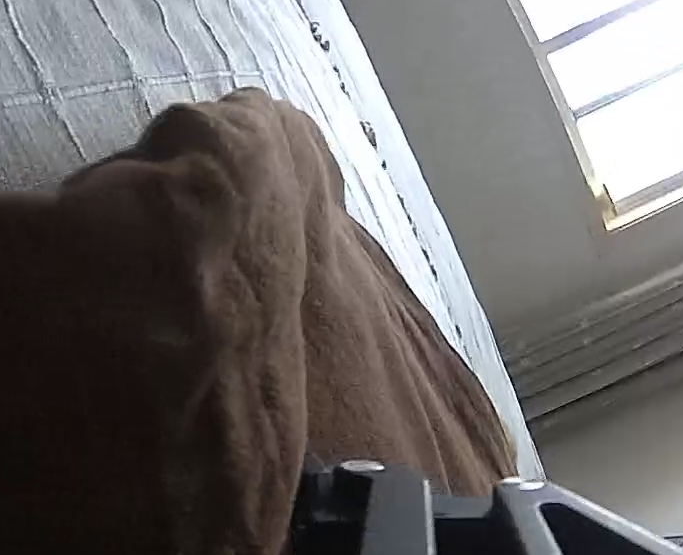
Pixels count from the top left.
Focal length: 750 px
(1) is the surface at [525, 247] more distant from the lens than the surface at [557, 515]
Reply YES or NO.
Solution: YES.
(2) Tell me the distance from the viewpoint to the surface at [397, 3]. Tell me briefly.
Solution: 8 ft or so.
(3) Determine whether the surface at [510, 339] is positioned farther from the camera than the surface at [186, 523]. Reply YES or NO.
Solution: YES.
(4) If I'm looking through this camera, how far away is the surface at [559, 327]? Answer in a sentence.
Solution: It's about 8 ft away.
